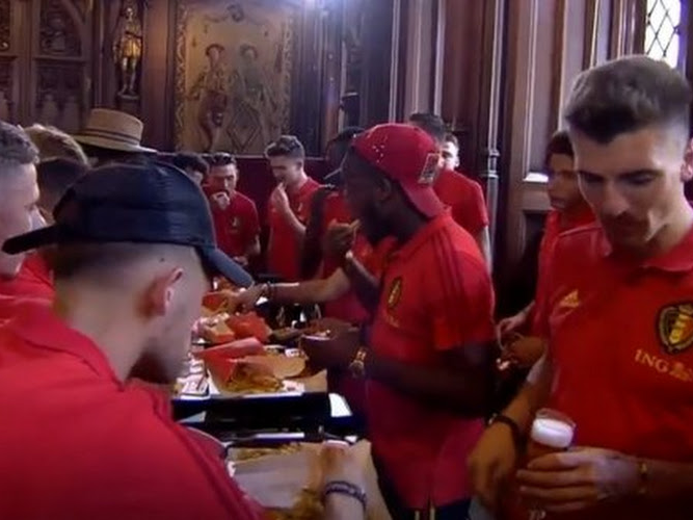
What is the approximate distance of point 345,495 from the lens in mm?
1657

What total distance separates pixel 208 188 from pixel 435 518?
4452 mm

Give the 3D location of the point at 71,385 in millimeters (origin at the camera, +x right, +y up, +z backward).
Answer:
(-305, -139, -1048)

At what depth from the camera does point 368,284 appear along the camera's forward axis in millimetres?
2902

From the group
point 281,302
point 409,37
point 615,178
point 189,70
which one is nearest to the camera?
point 615,178

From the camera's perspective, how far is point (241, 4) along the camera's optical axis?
10271mm

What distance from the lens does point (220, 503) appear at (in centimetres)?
105

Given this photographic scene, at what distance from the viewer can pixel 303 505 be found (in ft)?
5.63

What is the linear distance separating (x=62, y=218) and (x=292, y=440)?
105 centimetres

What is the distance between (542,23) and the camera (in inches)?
199

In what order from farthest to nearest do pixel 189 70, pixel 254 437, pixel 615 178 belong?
1. pixel 189 70
2. pixel 254 437
3. pixel 615 178

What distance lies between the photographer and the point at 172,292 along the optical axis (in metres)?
1.22

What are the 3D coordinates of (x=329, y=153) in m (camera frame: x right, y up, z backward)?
(-0.09, 0.59, -5.31)

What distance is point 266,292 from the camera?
4167mm

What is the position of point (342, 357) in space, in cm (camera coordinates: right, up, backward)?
(-1, -27, -263)

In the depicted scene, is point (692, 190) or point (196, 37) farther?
point (196, 37)

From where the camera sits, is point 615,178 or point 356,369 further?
point 356,369

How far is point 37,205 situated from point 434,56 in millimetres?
4041

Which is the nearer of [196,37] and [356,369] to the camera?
[356,369]

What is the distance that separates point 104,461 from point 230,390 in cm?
163

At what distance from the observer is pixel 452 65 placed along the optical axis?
578cm

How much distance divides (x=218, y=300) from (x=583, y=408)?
2.71 metres

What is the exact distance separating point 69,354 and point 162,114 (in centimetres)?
948
